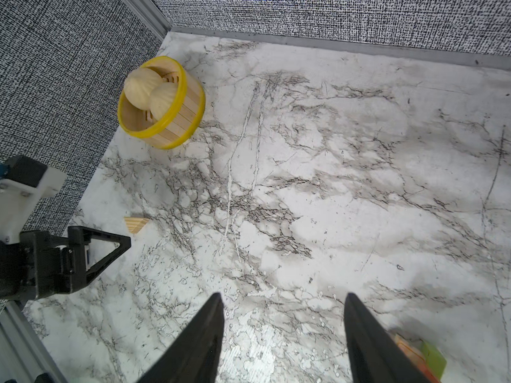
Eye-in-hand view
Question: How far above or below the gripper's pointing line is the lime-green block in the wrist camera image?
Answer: Down by 0.158m.

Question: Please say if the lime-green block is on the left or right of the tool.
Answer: Right.

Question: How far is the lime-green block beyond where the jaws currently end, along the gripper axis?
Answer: Approx. 0.054m.

